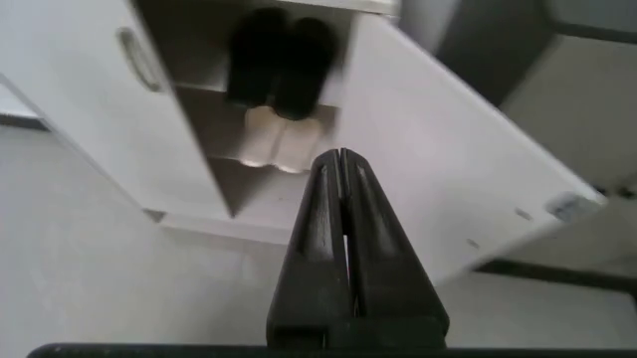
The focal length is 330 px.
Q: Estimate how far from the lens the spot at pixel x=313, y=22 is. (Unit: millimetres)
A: Estimated at 554 mm.
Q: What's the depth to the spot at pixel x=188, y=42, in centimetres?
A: About 56.5 cm.
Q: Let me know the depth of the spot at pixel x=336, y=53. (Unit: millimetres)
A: It's about 579 mm away.
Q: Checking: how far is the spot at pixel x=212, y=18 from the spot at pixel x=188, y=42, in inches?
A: About 2.3 in apart.
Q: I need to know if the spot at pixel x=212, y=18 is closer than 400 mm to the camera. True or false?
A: false
